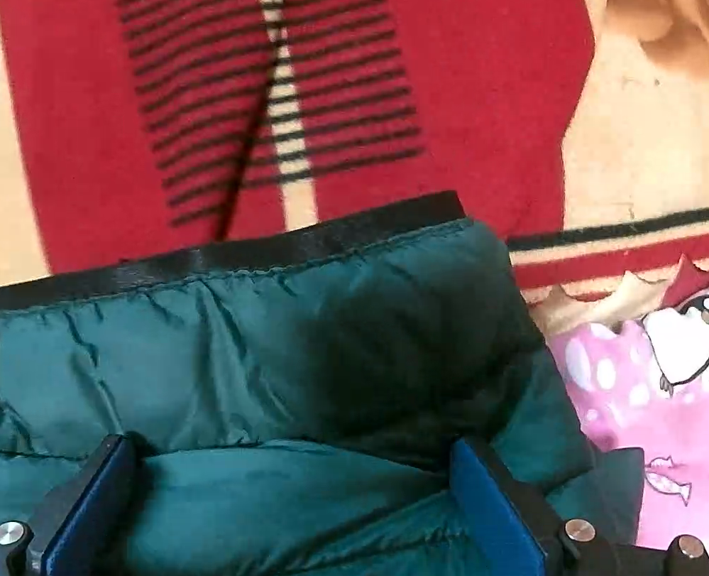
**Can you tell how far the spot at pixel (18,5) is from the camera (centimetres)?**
About 13.1 centimetres

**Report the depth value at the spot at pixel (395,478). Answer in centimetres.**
About 10.7 centimetres

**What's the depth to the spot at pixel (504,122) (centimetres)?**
About 15.8 centimetres

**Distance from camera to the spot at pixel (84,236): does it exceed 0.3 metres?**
No

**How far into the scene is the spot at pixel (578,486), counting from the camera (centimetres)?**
About 9.9 centimetres

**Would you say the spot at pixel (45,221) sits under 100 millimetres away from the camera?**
No

